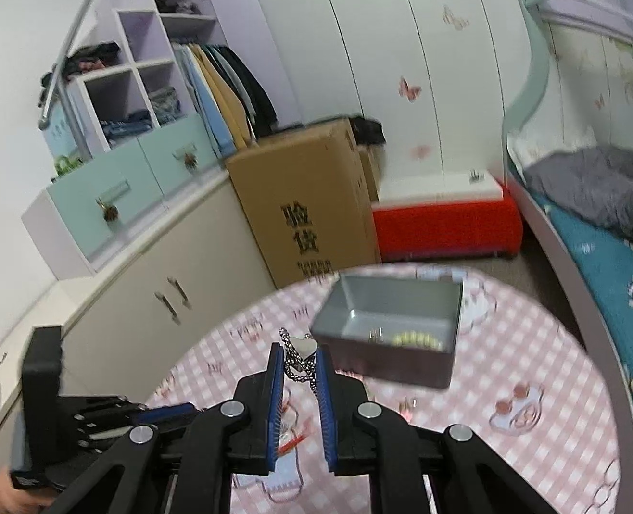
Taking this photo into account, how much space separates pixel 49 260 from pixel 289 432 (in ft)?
3.45

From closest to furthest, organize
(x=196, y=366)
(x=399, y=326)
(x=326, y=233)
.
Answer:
(x=399, y=326), (x=196, y=366), (x=326, y=233)

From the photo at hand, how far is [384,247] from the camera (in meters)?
1.49

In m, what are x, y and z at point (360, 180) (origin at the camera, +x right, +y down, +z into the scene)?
(0.179, -0.310, 1.171)

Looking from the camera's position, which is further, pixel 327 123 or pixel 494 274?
pixel 494 274

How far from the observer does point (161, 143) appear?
0.90 metres

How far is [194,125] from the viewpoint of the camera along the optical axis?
3.462 feet

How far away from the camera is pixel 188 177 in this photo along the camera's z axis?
3.389ft

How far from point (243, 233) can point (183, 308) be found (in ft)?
1.43

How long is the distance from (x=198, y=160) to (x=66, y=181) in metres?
0.57

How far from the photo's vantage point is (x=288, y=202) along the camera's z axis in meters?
1.08

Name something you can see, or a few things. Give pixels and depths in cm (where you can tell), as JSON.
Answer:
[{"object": "grey metal box", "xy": [390, 331], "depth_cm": 33.6}, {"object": "red bench", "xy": [443, 225], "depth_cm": 133.2}, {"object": "cardboard box", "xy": [308, 215], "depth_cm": 109.9}, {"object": "grey quilt", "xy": [626, 196]}, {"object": "heart pendant", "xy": [304, 349]}]

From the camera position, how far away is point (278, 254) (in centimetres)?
124.7

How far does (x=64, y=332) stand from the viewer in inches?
18.78

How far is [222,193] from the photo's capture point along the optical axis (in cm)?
107.5

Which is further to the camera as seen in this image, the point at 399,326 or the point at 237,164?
the point at 237,164

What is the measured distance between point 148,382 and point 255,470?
0.82 meters

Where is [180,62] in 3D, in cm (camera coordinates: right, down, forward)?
(-55.5, -84.4, 96.9)
